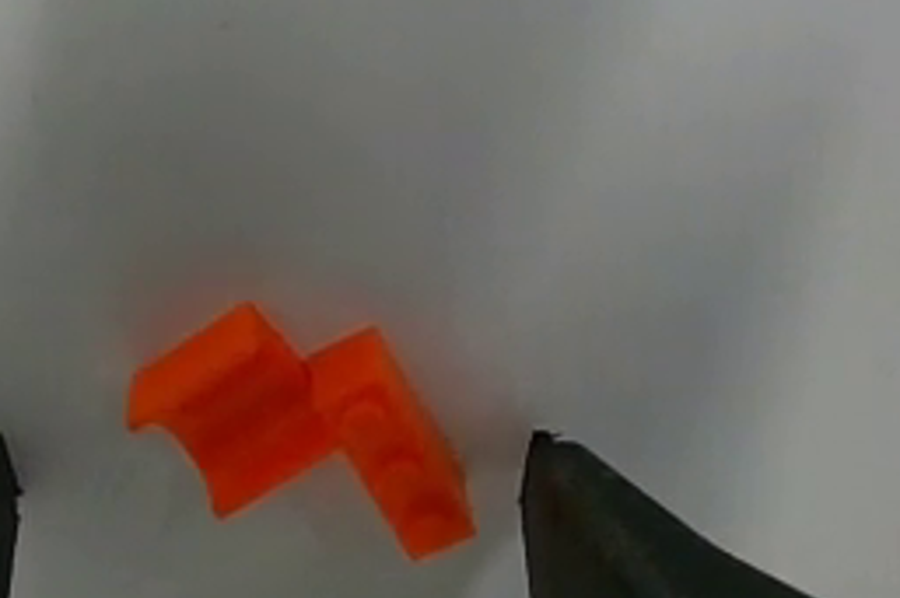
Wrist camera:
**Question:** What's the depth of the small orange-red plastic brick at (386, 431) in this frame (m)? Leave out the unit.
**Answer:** 0.142

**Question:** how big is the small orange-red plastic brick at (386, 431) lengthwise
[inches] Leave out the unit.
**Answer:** 1.0

